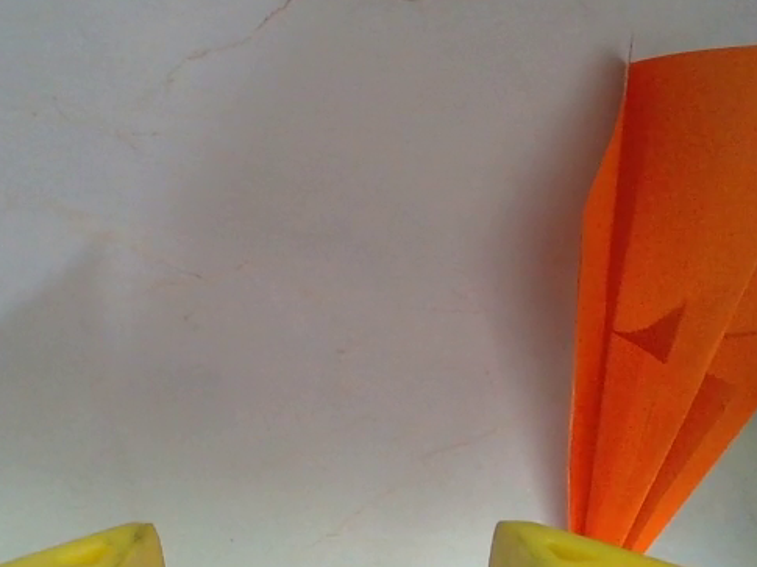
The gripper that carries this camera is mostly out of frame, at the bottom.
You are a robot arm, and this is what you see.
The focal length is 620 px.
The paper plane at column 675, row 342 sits 6.0 inches from the gripper's fingertips.
